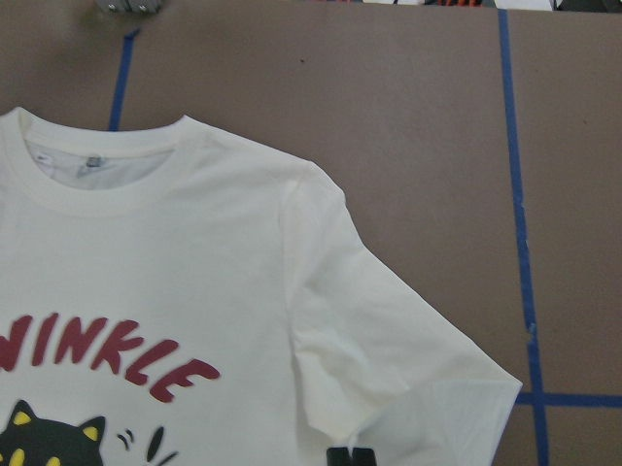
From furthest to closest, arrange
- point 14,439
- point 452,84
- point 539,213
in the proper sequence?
point 452,84
point 539,213
point 14,439

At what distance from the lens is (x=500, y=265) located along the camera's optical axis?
0.411 m

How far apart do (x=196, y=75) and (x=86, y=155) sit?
0.452ft

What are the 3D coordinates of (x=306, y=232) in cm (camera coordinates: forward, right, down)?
(41.9, -0.5, 0.1)

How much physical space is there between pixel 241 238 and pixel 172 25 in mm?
254

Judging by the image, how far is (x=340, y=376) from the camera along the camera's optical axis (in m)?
0.370

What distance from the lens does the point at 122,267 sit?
40.8 centimetres

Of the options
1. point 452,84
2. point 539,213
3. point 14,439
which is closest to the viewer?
point 14,439

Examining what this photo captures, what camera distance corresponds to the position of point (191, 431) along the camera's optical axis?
1.205 feet

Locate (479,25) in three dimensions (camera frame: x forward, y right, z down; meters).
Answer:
(0.487, 0.182, -0.224)

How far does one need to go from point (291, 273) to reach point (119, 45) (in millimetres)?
309

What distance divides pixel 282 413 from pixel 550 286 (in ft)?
0.859

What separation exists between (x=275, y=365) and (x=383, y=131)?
24.7 cm

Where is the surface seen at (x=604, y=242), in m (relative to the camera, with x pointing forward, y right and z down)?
(0.417, 0.272, 0.010)

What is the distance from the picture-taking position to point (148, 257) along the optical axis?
41.1 centimetres

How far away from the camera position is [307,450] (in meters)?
0.361

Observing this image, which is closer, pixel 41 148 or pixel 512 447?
pixel 512 447

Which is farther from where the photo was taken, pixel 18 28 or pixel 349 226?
pixel 18 28

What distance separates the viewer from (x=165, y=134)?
0.448 meters

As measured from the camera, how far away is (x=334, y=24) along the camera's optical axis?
487 millimetres

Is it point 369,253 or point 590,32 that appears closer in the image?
point 369,253

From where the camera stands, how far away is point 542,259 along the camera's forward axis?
41.3 cm

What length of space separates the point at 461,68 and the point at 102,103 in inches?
14.67
